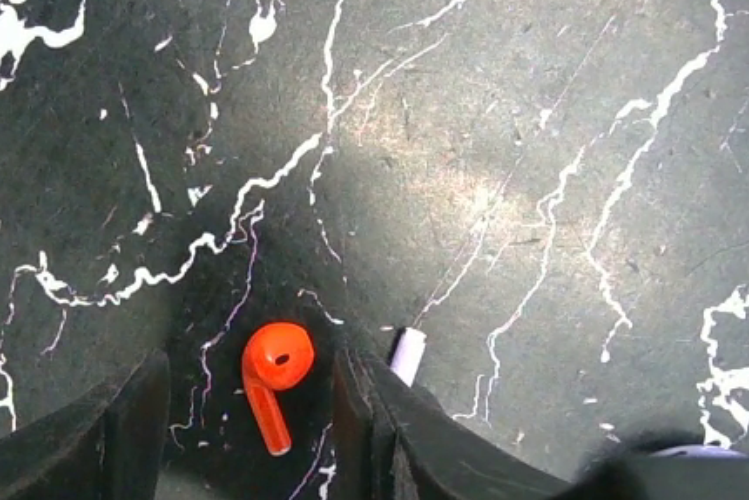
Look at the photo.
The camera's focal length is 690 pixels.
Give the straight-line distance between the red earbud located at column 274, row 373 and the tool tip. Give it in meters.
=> Looks like 0.014 meters.
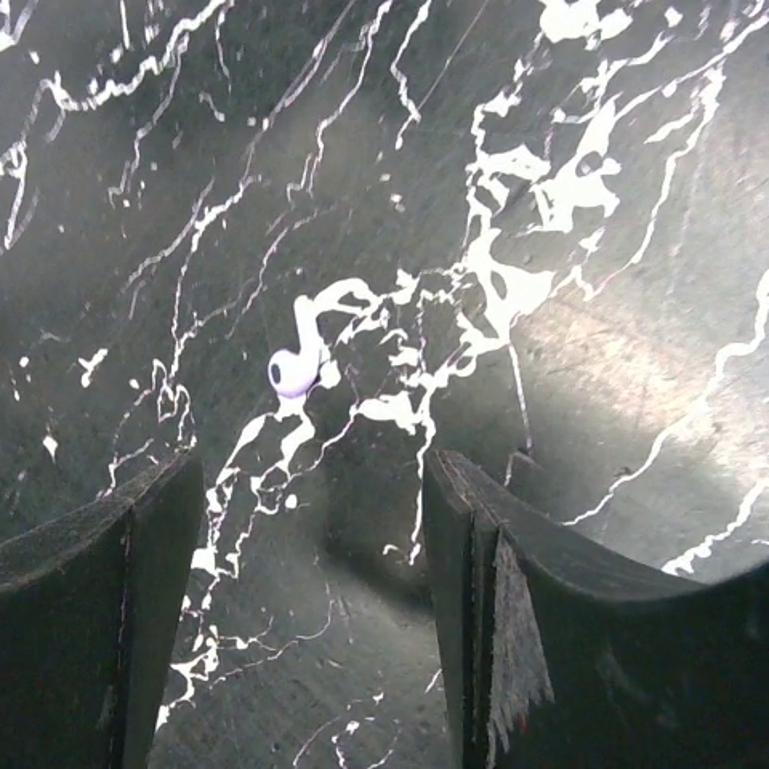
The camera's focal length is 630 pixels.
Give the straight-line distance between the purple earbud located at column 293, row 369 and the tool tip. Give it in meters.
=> Looks like 0.064 meters.
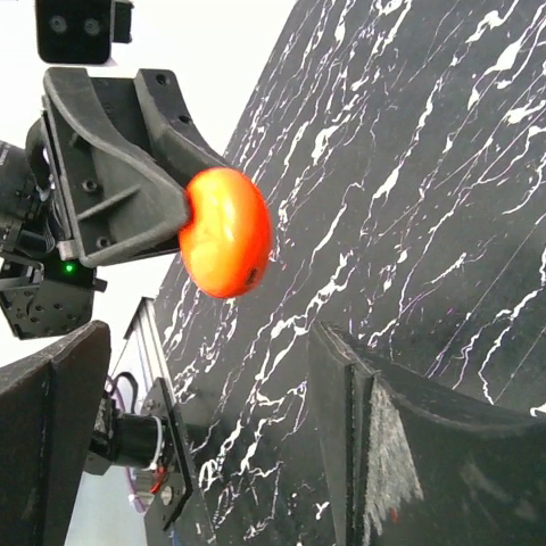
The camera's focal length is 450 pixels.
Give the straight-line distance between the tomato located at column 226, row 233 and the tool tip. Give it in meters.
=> Looks like 0.033 meters.
